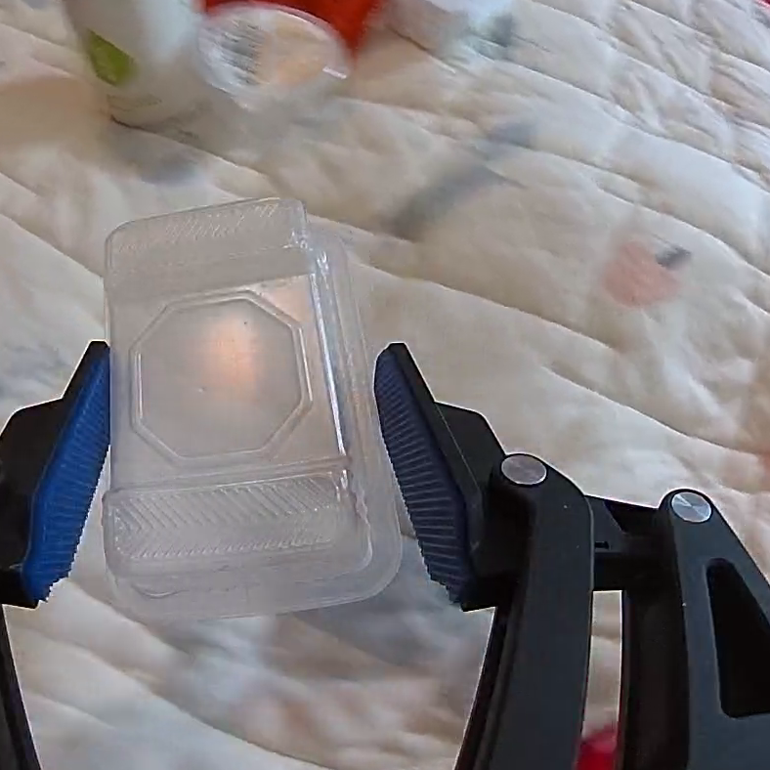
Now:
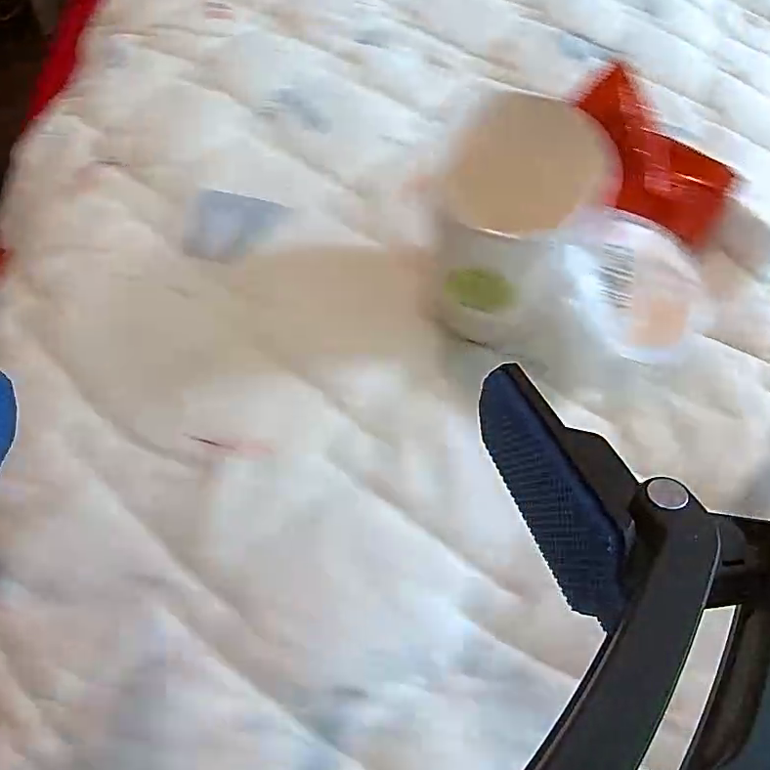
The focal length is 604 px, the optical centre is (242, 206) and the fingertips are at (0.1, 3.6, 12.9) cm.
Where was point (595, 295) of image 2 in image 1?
[217, 62]
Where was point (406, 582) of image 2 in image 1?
[40, 291]
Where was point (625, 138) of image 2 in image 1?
out of view
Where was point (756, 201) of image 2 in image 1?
out of view
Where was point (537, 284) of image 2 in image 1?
[155, 56]
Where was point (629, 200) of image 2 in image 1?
out of view
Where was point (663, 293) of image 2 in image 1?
[298, 59]
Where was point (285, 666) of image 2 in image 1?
out of view
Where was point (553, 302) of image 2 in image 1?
[180, 73]
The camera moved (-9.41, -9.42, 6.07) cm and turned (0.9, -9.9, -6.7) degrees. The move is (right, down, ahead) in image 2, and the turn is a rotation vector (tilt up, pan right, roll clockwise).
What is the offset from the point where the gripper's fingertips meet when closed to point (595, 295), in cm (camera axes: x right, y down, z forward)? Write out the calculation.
In image 1: (217, 62)
Lens distortion: too large to triangulate
Depth by eye ≈ 20.2 cm
Right of the camera ≈ 13.6 cm
Down from the camera ≈ 3.4 cm
From the fingertips = (right, down, depth) − fingertips = (13.6, 3.4, 20.2) − (0.1, 3.6, 12.9) = (13.5, -0.2, 7.3) cm
If I closed now, would that point be between the fingertips? no
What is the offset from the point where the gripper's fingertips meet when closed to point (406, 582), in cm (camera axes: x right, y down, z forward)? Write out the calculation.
In image 1: (40, 291)
Lens distortion: too large to triangulate
Depth by eye ≈ 16.4 cm
Right of the camera ≈ 5.4 cm
Down from the camera ≈ 12.3 cm
From the fingertips = (right, down, depth) − fingertips = (5.4, 12.3, 16.4) − (0.1, 3.6, 12.9) = (5.3, 8.7, 3.5) cm
If I closed now, would that point be between the fingertips? no
